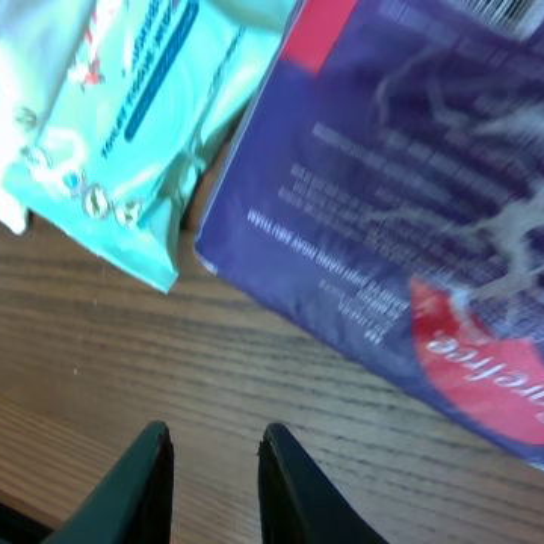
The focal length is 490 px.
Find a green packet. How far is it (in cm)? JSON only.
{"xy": [173, 59], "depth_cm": 16.0}
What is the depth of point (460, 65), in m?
0.106
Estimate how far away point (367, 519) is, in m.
0.216
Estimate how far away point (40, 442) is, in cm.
28.7
